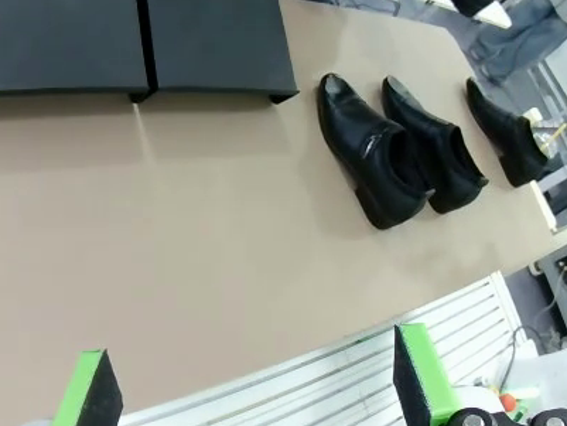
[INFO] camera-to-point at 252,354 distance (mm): 574
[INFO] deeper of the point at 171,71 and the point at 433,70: point at 433,70
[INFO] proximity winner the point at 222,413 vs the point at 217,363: point at 217,363
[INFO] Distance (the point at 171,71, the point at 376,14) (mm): 623
